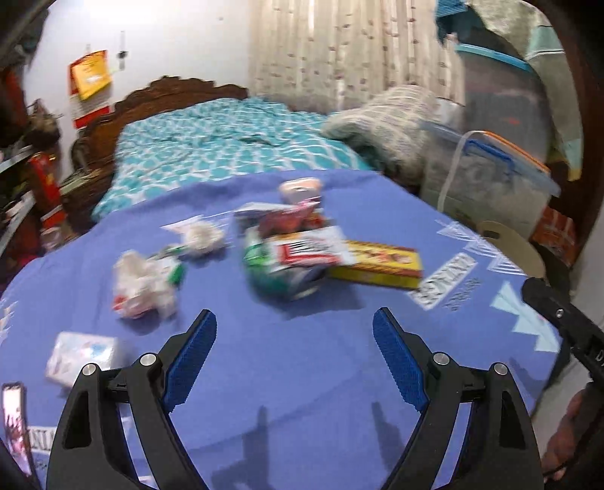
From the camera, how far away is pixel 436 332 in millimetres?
207

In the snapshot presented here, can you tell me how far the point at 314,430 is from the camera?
0.459ft

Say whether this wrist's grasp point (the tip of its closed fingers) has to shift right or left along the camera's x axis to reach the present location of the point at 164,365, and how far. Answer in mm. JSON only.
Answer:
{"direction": "left", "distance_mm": 46}

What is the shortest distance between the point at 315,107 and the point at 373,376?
1.852 meters

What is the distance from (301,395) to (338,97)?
5.709 ft

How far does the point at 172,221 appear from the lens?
1.358 ft

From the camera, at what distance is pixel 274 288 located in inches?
8.88

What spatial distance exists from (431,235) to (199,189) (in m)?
0.475

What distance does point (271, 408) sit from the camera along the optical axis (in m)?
0.155

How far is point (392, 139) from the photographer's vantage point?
0.617 meters

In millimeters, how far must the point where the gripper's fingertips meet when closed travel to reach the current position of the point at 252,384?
95

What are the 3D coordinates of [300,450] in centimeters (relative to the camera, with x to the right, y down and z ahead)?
(0.3, 14.8, 12.6)

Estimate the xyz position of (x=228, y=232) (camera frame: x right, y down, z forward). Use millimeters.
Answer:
(-111, -34, 369)

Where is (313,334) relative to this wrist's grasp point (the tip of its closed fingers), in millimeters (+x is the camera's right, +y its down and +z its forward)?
(17, 44, 85)

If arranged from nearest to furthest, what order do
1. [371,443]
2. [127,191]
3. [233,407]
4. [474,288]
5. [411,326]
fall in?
[371,443]
[233,407]
[411,326]
[474,288]
[127,191]

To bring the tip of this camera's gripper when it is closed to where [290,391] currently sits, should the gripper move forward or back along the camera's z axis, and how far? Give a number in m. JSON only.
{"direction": "forward", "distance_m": 0.037}

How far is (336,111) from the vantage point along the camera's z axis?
1432 mm

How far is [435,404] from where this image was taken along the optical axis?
0.151 ft

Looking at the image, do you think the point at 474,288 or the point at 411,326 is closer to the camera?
the point at 411,326

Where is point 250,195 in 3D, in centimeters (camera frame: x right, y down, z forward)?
(-9.9, -12.6, 48.9)

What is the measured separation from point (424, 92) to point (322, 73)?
2.994 feet

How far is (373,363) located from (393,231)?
0.818 feet

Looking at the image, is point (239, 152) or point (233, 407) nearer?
point (233, 407)

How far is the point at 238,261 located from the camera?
30.6 centimetres

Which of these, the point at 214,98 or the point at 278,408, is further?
the point at 214,98

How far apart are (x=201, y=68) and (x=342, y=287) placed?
239.2 centimetres

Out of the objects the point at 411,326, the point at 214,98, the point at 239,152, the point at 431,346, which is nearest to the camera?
the point at 431,346
